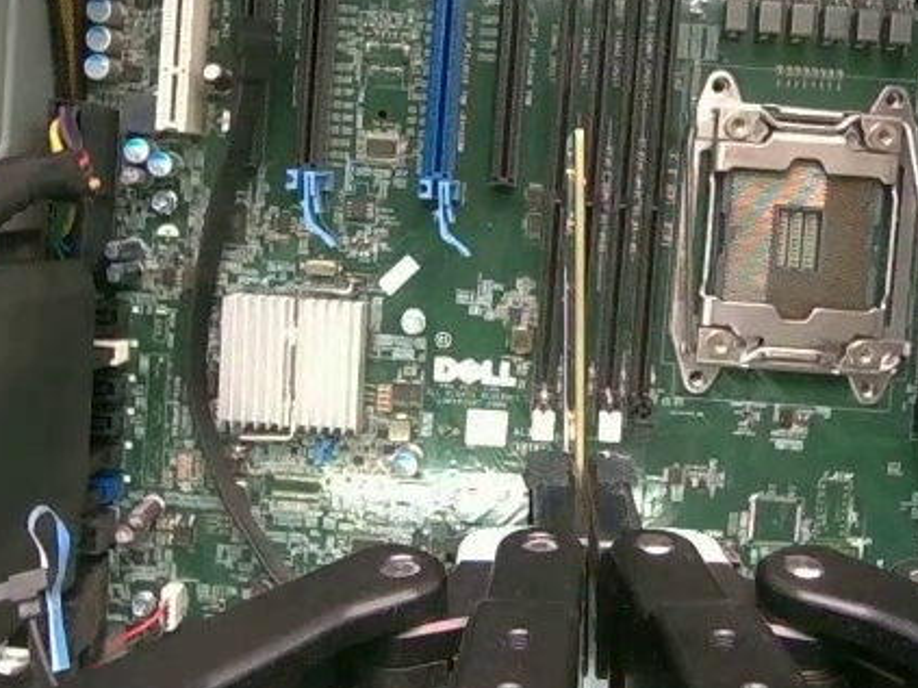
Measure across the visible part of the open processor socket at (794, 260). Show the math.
True size ≈ 8.3 cm
Edge pixels: (788, 369), (804, 109)
Size in pixels = √((804 − 788)² + (369 − 109)²) = 260 px
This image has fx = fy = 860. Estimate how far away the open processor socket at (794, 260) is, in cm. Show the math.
Distance = focal length × true size ÷ size in pixels = 860 × 8.3 ÷ 260 = 27.5 cm
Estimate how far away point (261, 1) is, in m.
0.265
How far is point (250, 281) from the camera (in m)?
0.276
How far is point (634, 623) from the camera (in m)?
0.099
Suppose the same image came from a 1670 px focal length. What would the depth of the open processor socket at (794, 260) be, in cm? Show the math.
Distance = focal length × true size ÷ size in pixels = 1670 × 8.3 ÷ 260 = 53.3 cm
